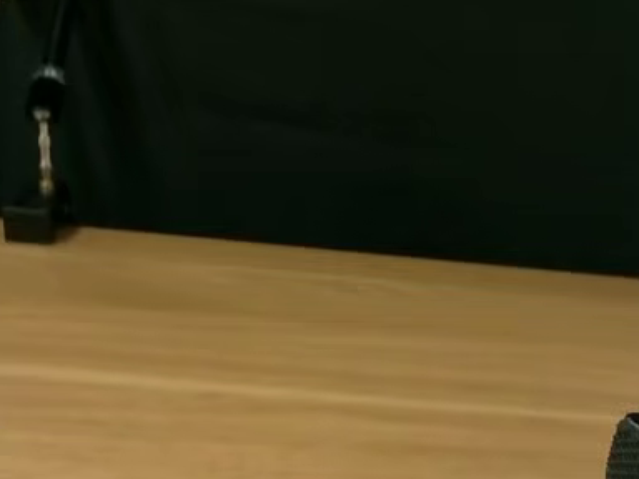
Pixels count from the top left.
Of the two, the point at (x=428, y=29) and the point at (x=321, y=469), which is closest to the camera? The point at (x=321, y=469)
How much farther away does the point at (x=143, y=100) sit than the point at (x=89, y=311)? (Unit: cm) 20.7 cm
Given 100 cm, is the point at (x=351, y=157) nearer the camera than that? Yes
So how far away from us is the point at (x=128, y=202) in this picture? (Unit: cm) 75.6 cm
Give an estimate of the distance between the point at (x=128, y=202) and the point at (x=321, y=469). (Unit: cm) 47.3 cm
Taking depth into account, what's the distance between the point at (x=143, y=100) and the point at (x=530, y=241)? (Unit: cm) 47.3 cm
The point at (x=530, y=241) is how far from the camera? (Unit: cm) 76.9 cm
